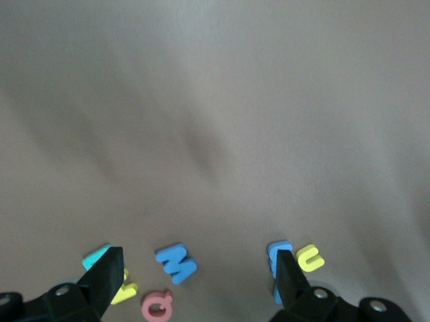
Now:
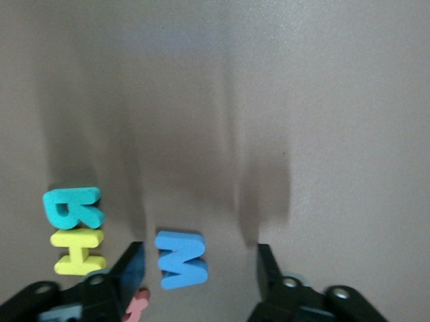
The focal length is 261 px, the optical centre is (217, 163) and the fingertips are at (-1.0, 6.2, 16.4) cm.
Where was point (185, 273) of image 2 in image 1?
[182, 269]
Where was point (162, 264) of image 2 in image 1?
[167, 270]
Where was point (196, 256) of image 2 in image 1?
[184, 256]
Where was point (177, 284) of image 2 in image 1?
[182, 278]
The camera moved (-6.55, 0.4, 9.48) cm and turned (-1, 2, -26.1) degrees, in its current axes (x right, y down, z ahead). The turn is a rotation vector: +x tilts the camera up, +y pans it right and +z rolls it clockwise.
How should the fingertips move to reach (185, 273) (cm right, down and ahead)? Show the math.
In image 1: (182, 269)
Lens distortion: small
With the camera's turn undone = (182, 269) rotated by (1, -2, 26.1) degrees = (131, 237)
Shift in x = 131 - 185 = -54 px
Pixels from centre = 131 - 217 = -86 px
Depth = (focal length · move right - pixels from centre · move ahead) / shift = (261 · (-6.55) - (-86) · 9.48) / (-54) = (-1709.55 - (-815.28)) / (-54) = -894.27 / (-54) = 16.6 cm
Right of the camera = (x - centre x) · depth / focal length = (185 - 217) · 16.6 / 261 = -2.0 cm
Down from the camera = (y - centre y) · depth / focal length = (273 - 163) · 16.6 / 261 = 7.0 cm
Offset = (right, down, depth) - fingertips = (-2.0, 7.0, 16.6) - (-1.0, 6.2, 16.4) = (-1.0, 0.8, 0.2) cm
Would closing now pinch that exact spot? yes
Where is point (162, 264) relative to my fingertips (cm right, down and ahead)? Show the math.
In image 1: (167, 270)
Lens distortion: small
With the camera's turn undone = (167, 270) rotated by (1, -2, 26.1) degrees = (117, 231)
Shift in x = 117 - 162 = -45 px
Pixels from centre = 117 - 217 = -100 px
Depth = (focal length · move right - pixels from centre · move ahead) / shift = (261 · (-6.55) - (-100) · 9.48) / (-45) = (-1709.55 - (-948)) / (-45) = -761.55 / (-45) = 16.9 cm
Right of the camera = (x - centre x) · depth / focal length = (162 - 217) · 16.9 / 261 = -3.6 cm
Down from the camera = (y - centre y) · depth / focal length = (264 - 163) · 16.9 / 261 = 6.5 cm
Offset = (right, down, depth) - fingertips = (-3.6, 6.5, 16.9) - (-1.0, 6.2, 16.4) = (-2.6, 0.3, 0.5) cm
Would closing now pinch that exact spot? maybe
